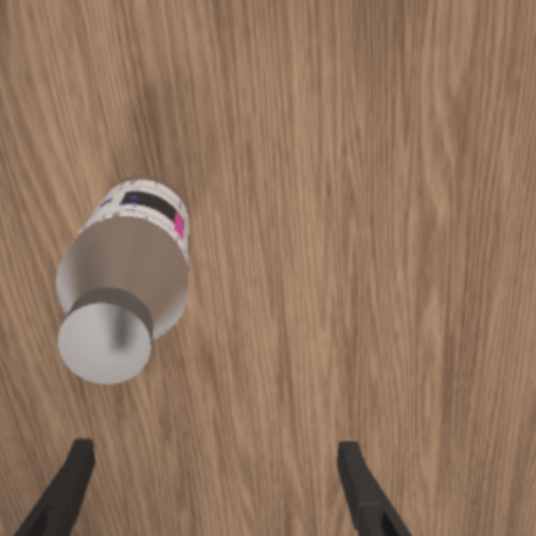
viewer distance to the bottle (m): 0.181
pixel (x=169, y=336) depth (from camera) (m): 0.337
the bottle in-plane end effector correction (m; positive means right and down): -0.033, -0.028
